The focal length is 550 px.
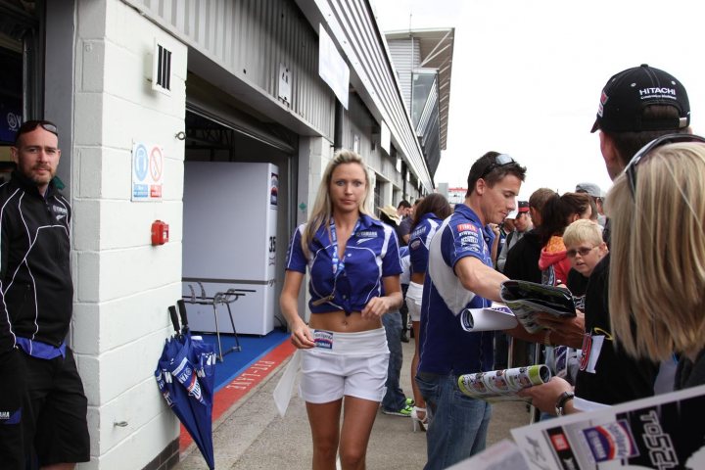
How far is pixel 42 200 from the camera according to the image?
8.61 feet

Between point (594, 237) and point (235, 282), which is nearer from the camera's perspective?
point (594, 237)

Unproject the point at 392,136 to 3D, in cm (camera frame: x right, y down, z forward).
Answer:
(113, -279, 1564)

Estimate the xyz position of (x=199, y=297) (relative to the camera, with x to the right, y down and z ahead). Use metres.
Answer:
(-1.86, 0.75, 6.68)

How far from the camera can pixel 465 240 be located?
2271mm

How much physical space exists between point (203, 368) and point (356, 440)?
53.4 inches

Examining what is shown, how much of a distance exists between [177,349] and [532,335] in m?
2.41

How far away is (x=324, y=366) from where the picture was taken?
9.36 feet

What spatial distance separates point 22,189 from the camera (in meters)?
2.55

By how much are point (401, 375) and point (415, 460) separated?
7.80 ft

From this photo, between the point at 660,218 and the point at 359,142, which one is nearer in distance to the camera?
the point at 660,218

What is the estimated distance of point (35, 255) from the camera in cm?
252

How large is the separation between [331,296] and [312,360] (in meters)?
0.35

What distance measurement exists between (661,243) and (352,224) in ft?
7.32

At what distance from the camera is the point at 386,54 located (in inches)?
503

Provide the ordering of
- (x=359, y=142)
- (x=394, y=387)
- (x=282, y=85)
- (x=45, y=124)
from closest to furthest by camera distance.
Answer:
(x=45, y=124) < (x=394, y=387) < (x=282, y=85) < (x=359, y=142)

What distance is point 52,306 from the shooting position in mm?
2604

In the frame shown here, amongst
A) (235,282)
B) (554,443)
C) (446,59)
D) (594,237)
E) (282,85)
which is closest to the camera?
(554,443)

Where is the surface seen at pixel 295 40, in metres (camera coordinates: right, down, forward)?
(-0.71, -2.40, 6.81)

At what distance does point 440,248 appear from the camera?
241 cm

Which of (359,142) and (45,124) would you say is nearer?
(45,124)

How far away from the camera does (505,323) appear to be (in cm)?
204

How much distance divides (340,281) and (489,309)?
105cm
